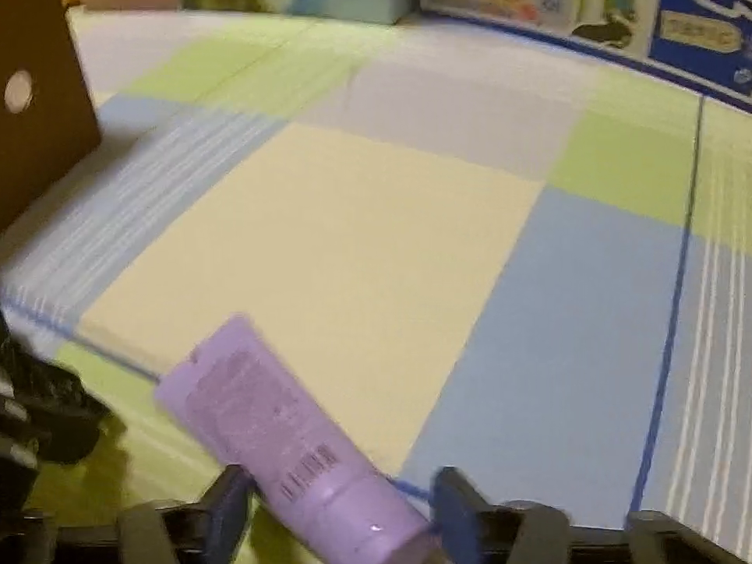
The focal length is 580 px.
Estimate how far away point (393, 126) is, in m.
0.304
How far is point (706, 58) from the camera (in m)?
0.317
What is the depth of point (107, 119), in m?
0.334
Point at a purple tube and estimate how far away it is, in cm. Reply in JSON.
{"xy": [231, 393], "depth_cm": 18.3}
